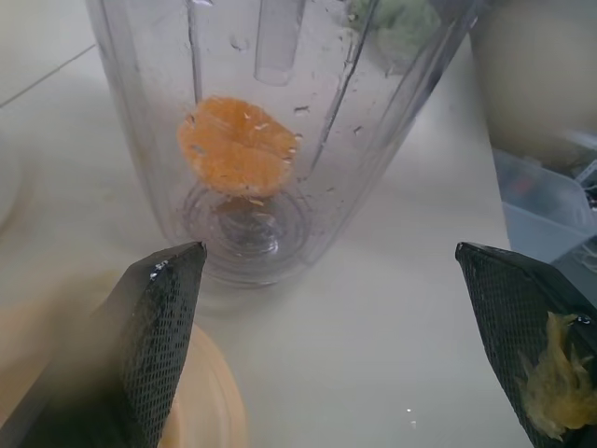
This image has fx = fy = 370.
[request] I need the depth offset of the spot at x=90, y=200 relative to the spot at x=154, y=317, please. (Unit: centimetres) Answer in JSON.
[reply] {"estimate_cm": 14.2}
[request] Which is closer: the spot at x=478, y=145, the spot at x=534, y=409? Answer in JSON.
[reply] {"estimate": "spot at x=534, y=409"}
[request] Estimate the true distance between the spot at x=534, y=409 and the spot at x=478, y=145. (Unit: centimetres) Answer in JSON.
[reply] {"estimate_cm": 32.9}
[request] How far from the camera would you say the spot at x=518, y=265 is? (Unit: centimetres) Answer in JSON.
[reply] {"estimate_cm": 7.7}
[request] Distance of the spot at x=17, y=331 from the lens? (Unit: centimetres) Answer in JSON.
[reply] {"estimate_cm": 14.5}
